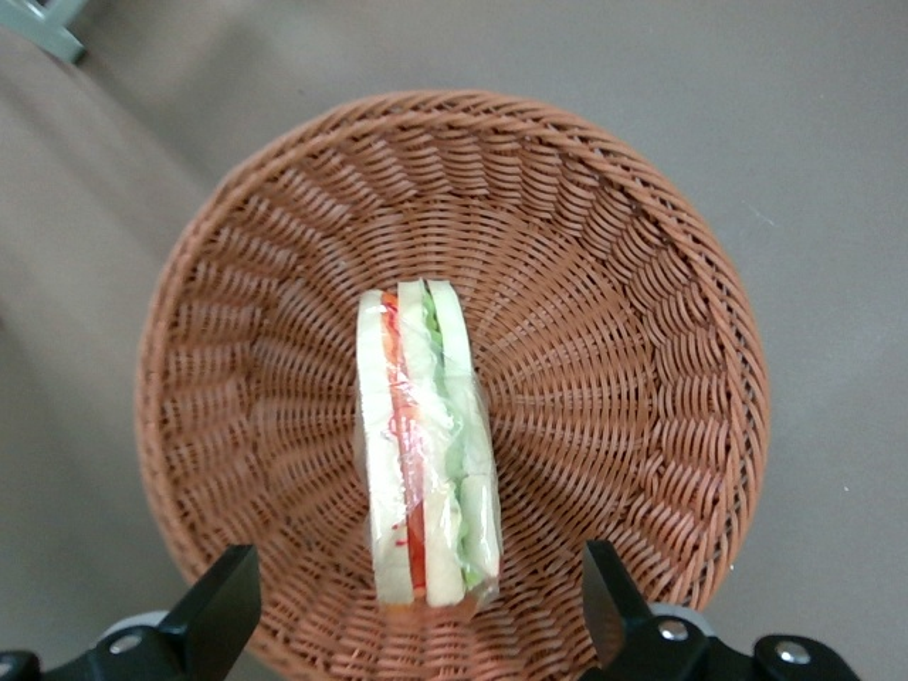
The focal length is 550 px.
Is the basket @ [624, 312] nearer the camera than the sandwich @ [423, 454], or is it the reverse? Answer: The closer one is the sandwich.
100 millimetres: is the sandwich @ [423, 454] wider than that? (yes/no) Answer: No.
